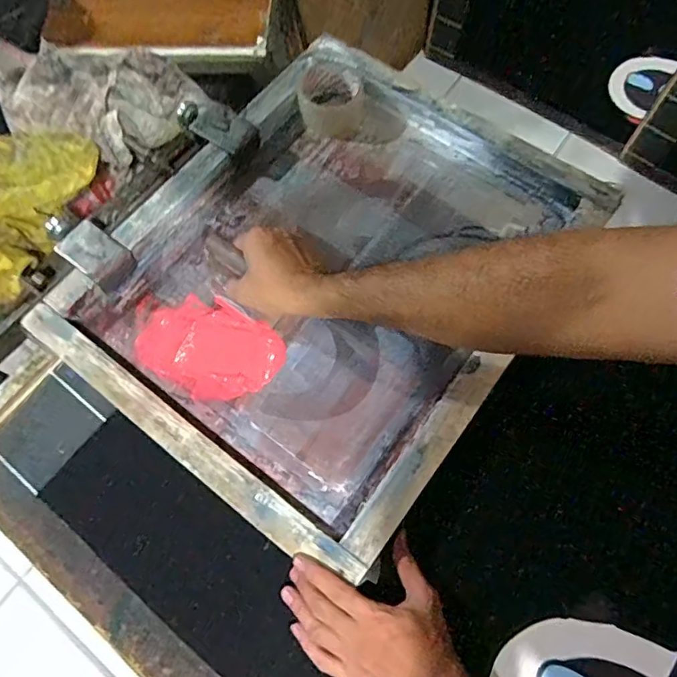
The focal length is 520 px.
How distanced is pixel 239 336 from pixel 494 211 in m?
0.365

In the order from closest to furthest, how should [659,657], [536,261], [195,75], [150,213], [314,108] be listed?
1. [536,261]
2. [659,657]
3. [150,213]
4. [314,108]
5. [195,75]

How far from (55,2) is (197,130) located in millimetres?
681

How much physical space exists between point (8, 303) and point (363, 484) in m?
0.486

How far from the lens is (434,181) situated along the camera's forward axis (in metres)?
0.687

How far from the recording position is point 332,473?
21.89 inches

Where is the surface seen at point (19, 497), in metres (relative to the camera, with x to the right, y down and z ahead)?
(-0.343, 0.171, 0.558)

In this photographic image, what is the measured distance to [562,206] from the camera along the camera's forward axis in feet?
2.167

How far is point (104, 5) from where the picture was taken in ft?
3.546

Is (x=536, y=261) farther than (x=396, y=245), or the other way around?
(x=396, y=245)

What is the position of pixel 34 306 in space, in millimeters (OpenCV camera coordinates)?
(-350, -37, 599)

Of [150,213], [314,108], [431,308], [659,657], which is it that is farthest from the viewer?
[314,108]

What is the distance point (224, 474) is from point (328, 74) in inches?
21.43

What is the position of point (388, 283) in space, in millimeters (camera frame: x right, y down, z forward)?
(40, -44, 420)

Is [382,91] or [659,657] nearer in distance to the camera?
[659,657]

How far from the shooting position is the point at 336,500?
0.545 metres

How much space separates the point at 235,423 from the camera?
0.577 m

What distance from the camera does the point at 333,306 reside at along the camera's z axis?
44.6 cm

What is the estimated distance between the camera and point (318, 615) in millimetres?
476

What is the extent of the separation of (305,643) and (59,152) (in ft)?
2.151

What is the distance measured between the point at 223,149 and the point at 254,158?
0.135ft

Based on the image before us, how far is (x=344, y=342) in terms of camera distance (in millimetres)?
609

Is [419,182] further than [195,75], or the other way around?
[195,75]
